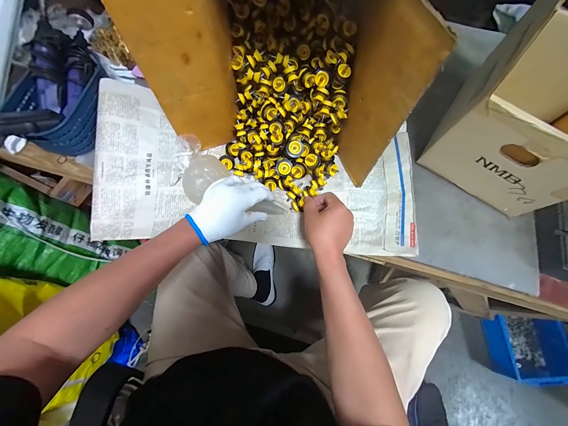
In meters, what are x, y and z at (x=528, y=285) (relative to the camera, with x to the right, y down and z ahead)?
(0.482, 0.143, 0.472)

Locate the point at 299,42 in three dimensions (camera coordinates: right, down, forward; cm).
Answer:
(2.9, -32.6, 45.7)

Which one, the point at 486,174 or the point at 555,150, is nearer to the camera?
the point at 555,150

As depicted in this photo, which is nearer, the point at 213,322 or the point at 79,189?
the point at 213,322

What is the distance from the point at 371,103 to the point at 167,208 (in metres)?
0.425

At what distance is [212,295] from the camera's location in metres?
0.554

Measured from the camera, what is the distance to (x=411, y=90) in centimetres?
29.4

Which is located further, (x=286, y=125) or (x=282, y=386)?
(x=286, y=125)

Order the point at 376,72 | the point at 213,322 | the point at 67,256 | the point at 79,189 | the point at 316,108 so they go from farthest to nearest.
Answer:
the point at 67,256 > the point at 79,189 > the point at 213,322 > the point at 316,108 > the point at 376,72

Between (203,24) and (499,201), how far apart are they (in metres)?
0.625

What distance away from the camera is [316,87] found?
17.84 inches

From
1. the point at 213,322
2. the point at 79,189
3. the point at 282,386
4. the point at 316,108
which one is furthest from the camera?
the point at 79,189

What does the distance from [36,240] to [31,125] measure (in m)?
0.352

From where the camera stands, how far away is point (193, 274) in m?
0.553

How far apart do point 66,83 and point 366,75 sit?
600 millimetres

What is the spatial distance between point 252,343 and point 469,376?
3.276 feet

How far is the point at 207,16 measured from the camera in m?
0.322

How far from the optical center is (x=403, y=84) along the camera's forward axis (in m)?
0.301

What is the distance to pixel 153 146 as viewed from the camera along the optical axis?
1.688 ft

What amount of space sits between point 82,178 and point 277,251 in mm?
775

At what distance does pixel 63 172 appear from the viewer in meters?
0.535

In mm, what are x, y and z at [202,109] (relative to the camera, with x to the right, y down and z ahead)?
(-152, -193, 446)

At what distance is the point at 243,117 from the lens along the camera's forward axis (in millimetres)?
519
